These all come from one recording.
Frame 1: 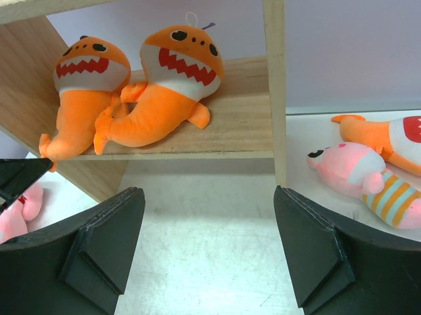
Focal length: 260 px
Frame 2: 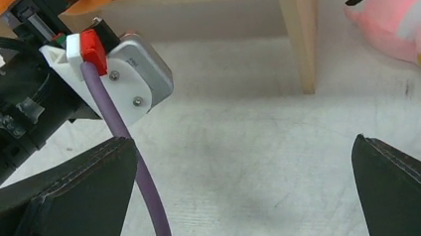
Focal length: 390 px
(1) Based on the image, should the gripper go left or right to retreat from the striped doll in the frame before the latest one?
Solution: Left.
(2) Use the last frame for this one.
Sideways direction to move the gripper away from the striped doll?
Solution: Left.
